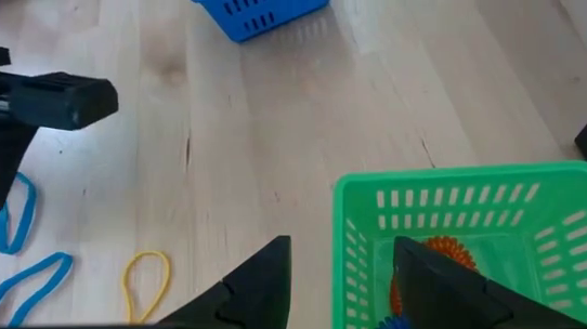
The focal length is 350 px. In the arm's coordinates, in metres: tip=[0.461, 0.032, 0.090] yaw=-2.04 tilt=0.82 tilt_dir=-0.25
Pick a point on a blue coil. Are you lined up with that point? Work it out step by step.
Blue coil: at (393, 328)
Spot straight below the gripper: (370, 294)
Gap right in the picture ≈ 0.010 m
Gap up in the picture ≈ -0.018 m
Picture right, in the arm's axes = (cos(yaw), sin(yaw)) = (cos(-2.04), sin(-2.04)) = (-0.452, -0.892)
Picture up, in the arm's axes = (-sin(yaw), cos(yaw)) = (0.892, -0.452)
Move = gap right · picture right + gap up · picture up = 0.010 · (-0.452, -0.892) + (-0.018) · (0.892, -0.452) = (-0.021, -0.001) m
Target = tip + move = (0.461, 0.032) + (-0.021, -0.001) = (0.440, 0.031) m
Distance to move = √((-0.021)² + (-0.001)²) = 0.021 m
Lined up (within 0.02 m)? 0.021 ≥ 0.02, so no
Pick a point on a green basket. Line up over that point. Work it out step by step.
Green basket: at (527, 214)
Spot straight below the gripper: (370, 294)
Gap right in the picture ≈ 0.083 m
Gap up in the picture ≈ 0.035 m
Picture right, in the arm's axes = (cos(yaw), sin(yaw)) = (cos(-2.04), sin(-2.04)) = (-0.452, -0.892)
Picture up, in the arm's axes = (-sin(yaw), cos(yaw)) = (0.892, -0.452)
Move = gap right · picture right + gap up · picture up = 0.083 · (-0.452, -0.892) + 0.035 · (0.892, -0.452) = (-0.006, -0.090) m
Target = tip + move = (0.461, 0.032) + (-0.006, -0.090) = (0.455, -0.058) m
Distance to move = √((-0.006)² + (-0.090)²) = 0.090 m
Already lined up (within 0.02 m)? 0.090 ≥ 0.02, so no
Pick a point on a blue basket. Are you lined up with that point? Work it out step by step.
Blue basket: at (246, 16)
Spot straight below the gripper: (370, 294)
Gap right in the picture ≈ -0.081 m
Gap up in the picture ≈ 0.210 m
Picture right, in the arm's axes = (cos(yaw), sin(yaw)) = (cos(-2.04), sin(-2.04)) = (-0.452, -0.892)
Picture up, in the arm's axes = (-sin(yaw), cos(yaw)) = (0.892, -0.452)
Move = gap right · picture right + gap up · picture up = -0.081 · (-0.452, -0.892) + 0.210 · (0.892, -0.452) = (0.224, -0.023) m
Target = tip + move = (0.461, 0.032) + (0.224, -0.023) = (0.685, 0.009) m
Distance to move = √(0.224² + (-0.023)²) = 0.225 m
Lined up (within 0.02 m)? 0.225 ≥ 0.02, so no
